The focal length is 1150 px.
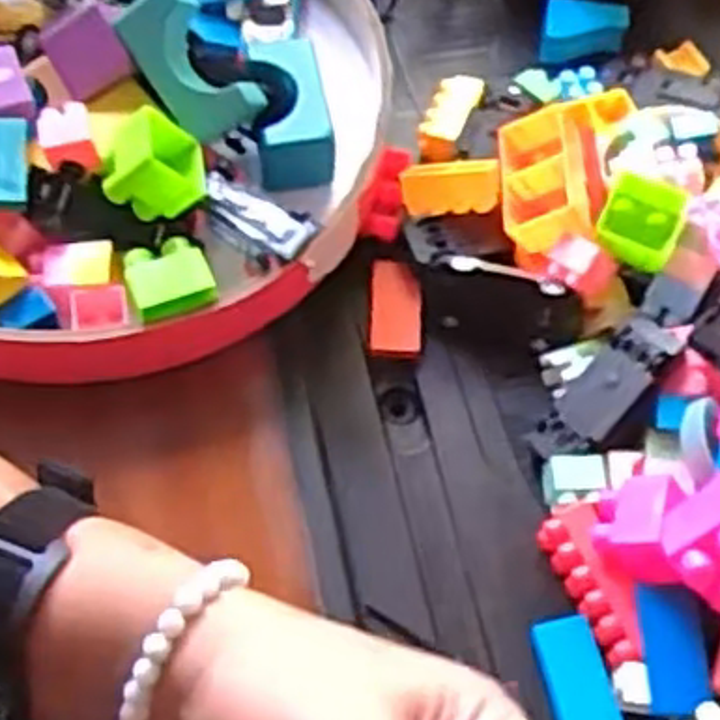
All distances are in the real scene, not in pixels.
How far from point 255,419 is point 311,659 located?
14.4 centimetres

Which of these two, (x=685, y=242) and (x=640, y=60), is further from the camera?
(x=640, y=60)

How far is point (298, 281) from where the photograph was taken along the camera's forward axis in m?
0.448

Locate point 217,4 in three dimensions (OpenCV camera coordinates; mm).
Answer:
(-65, -162, 515)

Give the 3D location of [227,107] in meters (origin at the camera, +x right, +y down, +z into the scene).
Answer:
(-0.054, -0.102, 0.459)

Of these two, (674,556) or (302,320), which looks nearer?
(674,556)

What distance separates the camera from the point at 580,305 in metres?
0.474

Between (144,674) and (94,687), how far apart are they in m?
0.026

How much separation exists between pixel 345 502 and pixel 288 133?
14.8 cm

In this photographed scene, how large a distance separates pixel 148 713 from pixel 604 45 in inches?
15.42

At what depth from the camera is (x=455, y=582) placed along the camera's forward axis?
43.9 cm

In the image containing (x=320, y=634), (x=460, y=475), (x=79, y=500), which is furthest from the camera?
(x=460, y=475)

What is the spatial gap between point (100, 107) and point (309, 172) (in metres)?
0.089

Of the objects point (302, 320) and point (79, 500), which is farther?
point (302, 320)

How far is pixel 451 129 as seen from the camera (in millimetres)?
520

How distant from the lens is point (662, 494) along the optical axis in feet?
1.360

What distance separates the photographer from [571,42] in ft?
1.832

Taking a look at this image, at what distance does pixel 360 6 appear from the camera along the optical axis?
0.516 m

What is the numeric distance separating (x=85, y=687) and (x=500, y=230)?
0.254 metres

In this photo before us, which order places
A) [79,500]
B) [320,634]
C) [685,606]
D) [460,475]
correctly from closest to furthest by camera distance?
[320,634] → [79,500] → [685,606] → [460,475]

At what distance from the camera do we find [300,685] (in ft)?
1.010

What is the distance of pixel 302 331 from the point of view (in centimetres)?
46.2

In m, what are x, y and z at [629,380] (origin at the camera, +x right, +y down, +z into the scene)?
(0.105, 0.008, 0.449)
